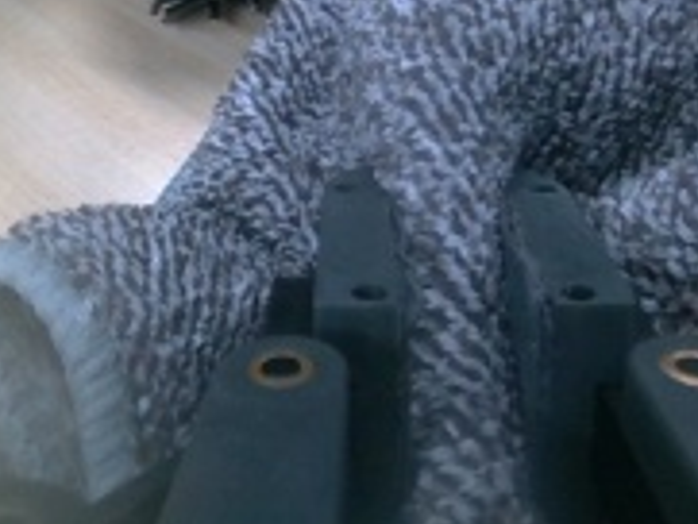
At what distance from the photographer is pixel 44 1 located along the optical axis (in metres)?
0.17

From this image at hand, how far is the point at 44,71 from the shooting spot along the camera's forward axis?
158 millimetres

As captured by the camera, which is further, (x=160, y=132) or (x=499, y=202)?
(x=160, y=132)

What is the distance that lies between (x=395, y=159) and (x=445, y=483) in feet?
0.11

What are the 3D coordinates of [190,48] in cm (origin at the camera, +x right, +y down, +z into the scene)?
(-2.9, -4.0, 15.4)

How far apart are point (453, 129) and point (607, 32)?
0.02 metres

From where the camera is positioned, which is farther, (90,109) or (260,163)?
(90,109)

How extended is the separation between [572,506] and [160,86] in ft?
0.35

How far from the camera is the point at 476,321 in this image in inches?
3.22

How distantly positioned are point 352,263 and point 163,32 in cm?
9.7

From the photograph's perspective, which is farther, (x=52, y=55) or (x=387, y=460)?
(x=52, y=55)

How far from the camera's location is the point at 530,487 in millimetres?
77

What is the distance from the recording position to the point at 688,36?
0.285 ft

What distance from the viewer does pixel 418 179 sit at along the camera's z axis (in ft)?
0.29

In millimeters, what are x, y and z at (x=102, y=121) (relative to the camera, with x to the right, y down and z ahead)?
(-45, -26, 151)

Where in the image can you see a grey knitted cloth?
[626,86]

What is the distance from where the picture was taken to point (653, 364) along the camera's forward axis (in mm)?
69

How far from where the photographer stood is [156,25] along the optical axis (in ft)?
0.52
